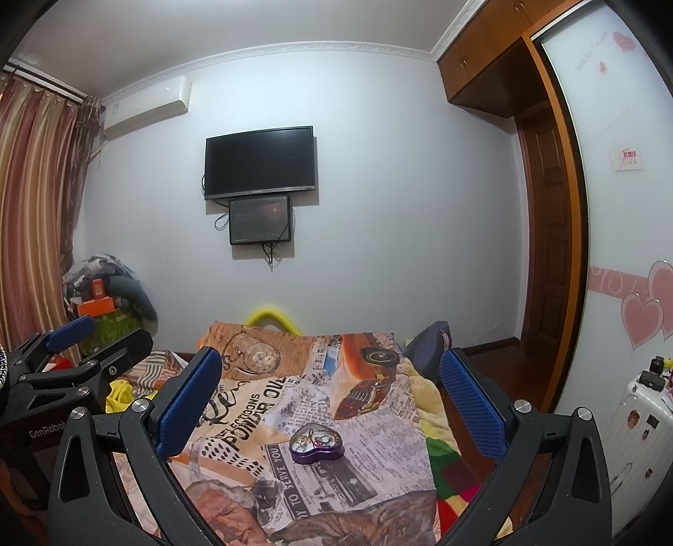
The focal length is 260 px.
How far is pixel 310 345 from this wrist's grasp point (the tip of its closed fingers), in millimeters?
965

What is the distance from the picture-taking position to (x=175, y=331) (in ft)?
5.507

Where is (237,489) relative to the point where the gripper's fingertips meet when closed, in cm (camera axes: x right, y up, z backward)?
(-14.1, -28.9, -15.2)

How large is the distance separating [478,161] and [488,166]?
10.7 centimetres

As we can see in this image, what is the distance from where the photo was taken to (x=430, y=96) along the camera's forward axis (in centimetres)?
153.2

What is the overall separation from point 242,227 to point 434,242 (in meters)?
1.287

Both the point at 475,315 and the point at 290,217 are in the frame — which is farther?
the point at 475,315

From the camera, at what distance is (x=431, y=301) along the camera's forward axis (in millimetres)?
1759

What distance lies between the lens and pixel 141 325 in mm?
1595

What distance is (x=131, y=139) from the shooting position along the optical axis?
4.723ft

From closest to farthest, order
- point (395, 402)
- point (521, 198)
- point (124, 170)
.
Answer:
point (395, 402)
point (124, 170)
point (521, 198)

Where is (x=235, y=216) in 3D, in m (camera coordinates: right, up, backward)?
(-0.578, 0.391, -1.525)

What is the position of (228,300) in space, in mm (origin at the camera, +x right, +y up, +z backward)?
(-679, -151, -1674)

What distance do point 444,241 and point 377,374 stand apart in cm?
126.3

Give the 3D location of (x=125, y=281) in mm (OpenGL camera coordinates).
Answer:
(-1393, -19, -1393)

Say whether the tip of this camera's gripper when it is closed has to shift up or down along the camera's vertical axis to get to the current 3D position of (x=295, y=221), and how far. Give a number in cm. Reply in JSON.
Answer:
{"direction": "up", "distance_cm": 40.0}

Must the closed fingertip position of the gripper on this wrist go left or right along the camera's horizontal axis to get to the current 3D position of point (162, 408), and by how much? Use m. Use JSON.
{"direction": "left", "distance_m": 0.061}

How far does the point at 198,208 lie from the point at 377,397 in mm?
1601

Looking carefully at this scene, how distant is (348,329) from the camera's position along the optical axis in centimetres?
174.5

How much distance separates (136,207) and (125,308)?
765 millimetres

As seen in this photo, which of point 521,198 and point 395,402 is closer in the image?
point 395,402

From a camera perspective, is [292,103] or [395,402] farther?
[292,103]

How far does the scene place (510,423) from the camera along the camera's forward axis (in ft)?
0.212

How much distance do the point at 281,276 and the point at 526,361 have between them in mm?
2038

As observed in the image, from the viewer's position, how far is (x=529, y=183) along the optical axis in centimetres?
153.4

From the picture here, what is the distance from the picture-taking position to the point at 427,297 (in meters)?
1.752

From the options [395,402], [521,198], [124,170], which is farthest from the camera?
[521,198]
